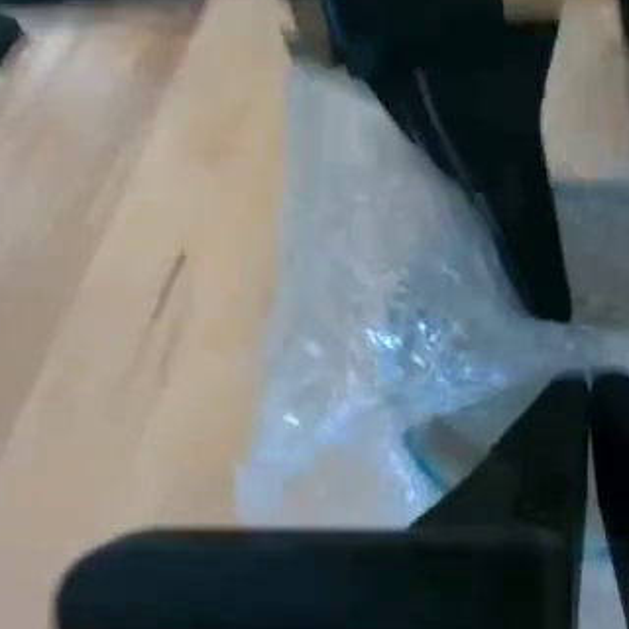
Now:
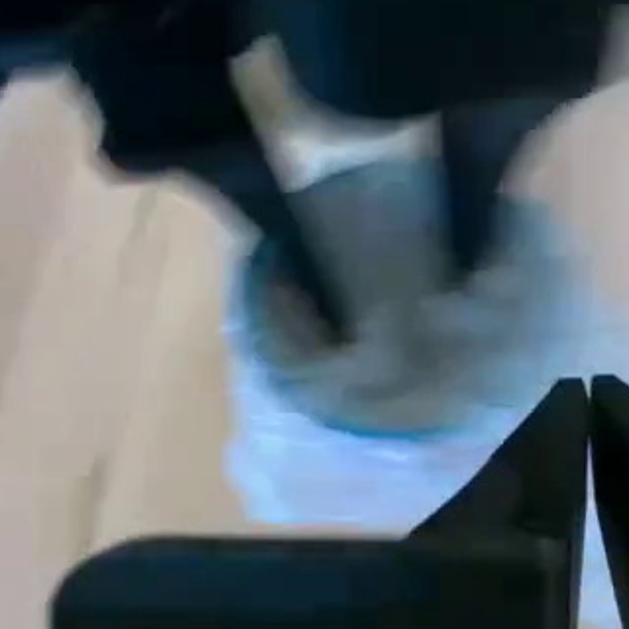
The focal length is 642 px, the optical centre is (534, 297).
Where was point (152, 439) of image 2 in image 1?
hidden
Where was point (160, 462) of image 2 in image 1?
hidden
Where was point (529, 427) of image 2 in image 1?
on the gripper
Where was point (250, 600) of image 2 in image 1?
on the gripper
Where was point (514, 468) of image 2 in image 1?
on the gripper
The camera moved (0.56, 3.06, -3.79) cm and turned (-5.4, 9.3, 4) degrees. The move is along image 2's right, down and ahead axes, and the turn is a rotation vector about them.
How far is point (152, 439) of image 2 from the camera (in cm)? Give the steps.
Match in image 1: hidden, so can't triangulate
Depth ≈ 24.1 cm
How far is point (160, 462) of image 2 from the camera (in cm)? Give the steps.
Match in image 1: hidden, so can't triangulate
Depth ≈ 23.8 cm
